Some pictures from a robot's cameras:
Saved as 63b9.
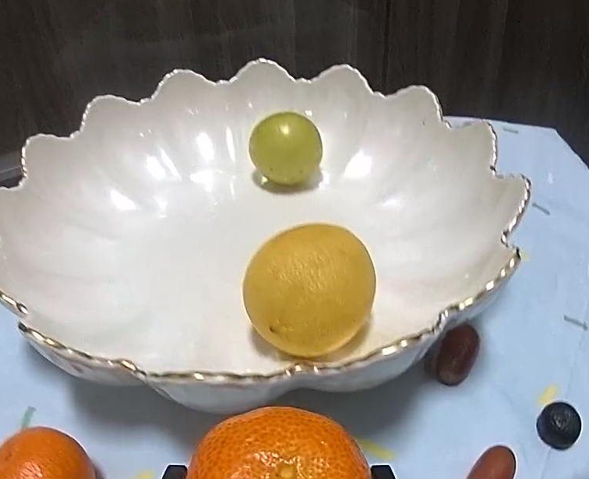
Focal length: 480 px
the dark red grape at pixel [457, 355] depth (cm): 20.7
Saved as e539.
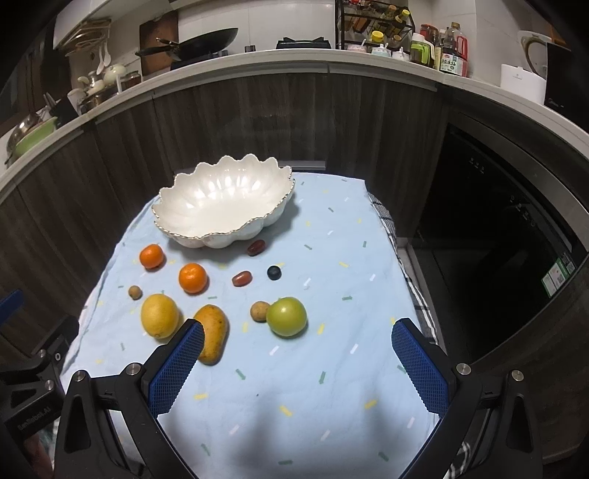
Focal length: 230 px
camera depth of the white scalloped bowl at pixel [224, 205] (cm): 46.5
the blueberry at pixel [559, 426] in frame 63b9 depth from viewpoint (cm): 17.7
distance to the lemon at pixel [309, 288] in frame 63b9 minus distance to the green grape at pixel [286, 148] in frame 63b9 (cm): -11.7
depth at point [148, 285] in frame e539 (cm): 32.2
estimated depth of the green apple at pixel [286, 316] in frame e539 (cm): 24.8
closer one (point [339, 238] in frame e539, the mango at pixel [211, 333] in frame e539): mango at pixel [211, 333] in frame e539
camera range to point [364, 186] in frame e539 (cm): 48.2
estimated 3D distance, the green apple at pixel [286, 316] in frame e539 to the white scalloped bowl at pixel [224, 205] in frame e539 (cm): 31.5
